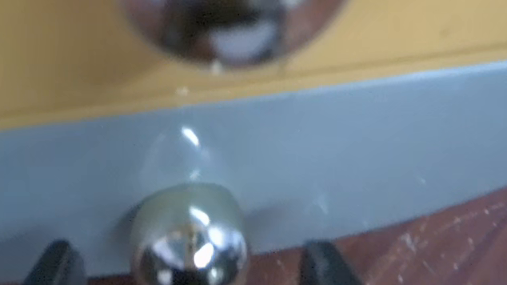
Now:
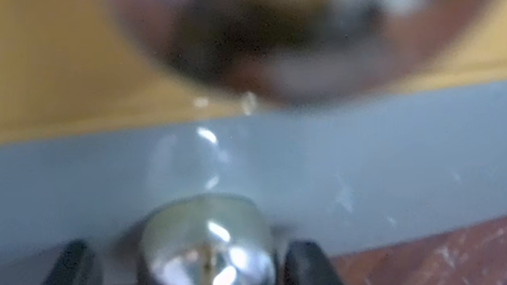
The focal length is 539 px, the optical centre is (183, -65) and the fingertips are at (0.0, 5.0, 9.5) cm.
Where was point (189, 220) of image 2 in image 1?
[174, 206]
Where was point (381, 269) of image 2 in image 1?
[350, 254]
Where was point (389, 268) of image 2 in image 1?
[358, 254]
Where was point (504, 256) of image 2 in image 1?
[460, 241]
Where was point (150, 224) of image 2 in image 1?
[141, 210]
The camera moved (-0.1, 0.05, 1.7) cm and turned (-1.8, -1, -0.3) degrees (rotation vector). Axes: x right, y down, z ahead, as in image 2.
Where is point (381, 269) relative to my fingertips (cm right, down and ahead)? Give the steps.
In image 1: (350, 254)
Lens distortion: small
Corrected for the turn = (350, 254) rotated by (1.8, 1, 0.3) degrees = (356, 234)
Shift in y = 234 - 269 = -35 px
Pixels from centre = 234 - (-65) = 299 px
Depth = (focal length · move down - pixels from centre · move ahead) / shift = (539 · 0.05 - 299 · 1.7) / (-35) = (26.95 - 508.3) / (-35) = -481.35 / (-35) = 13.8 cm
Right of the camera ≈ 5.0 cm
Down from the camera ≈ 8.0 cm
Offset = (right, down, depth) - fingertips = (5.0, 8.0, 13.8) - (0.0, 5.0, 9.5) = (5.0, 3.0, 4.3) cm
Between the fingers? no
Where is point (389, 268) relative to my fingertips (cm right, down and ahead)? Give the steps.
In image 1: (358, 254)
Lens distortion: small
Corrected for the turn = (358, 254) rotated by (1.8, 1, 0.3) degrees = (364, 234)
Shift in y = 234 - 268 = -34 px
Pixels from centre = 234 - (-65) = 299 px
Depth = (focal length · move down - pixels from centre · move ahead) / shift = (539 · 0.05 - 299 · 1.7) / (-34) = (26.95 - 508.3) / (-34) = -481.35 / (-34) = 14.2 cm
Right of the camera ≈ 5.4 cm
Down from the camera ≈ 8.2 cm
Offset = (right, down, depth) - fingertips = (5.4, 8.2, 14.2) - (0.0, 5.0, 9.5) = (5.4, 3.2, 4.7) cm
Between the fingers? no
